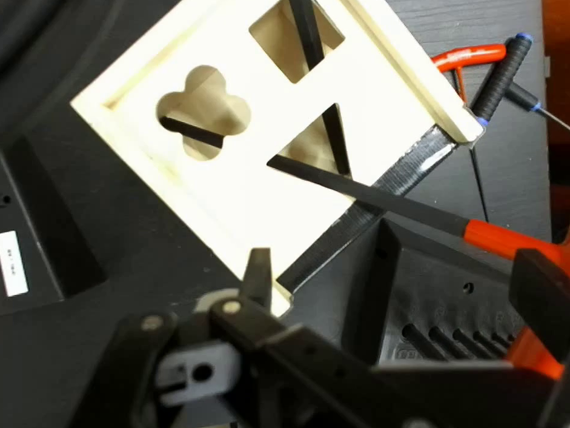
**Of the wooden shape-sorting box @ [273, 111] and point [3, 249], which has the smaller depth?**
The wooden shape-sorting box @ [273, 111]

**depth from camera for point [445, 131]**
22.0 cm

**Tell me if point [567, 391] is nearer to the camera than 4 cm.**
No

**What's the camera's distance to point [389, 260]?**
33.3 cm

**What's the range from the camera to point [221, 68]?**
21.0 cm

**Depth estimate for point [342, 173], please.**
22.5 cm

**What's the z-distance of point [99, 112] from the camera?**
20.0 cm

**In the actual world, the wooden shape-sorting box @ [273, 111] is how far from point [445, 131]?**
8.6 cm

